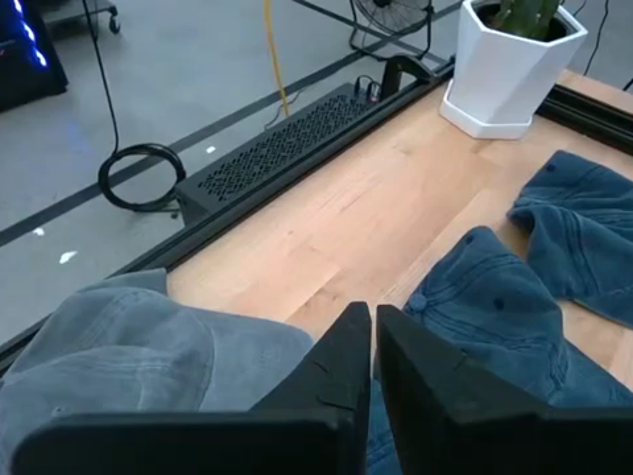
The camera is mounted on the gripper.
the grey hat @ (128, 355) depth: 279 millimeters.
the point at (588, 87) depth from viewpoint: 678 millimeters.
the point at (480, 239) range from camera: 373 millimeters.
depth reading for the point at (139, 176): 1780 millimeters.
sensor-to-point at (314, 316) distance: 375 millimeters.
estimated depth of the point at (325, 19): 2987 millimeters.
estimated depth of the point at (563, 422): 33 millimeters.
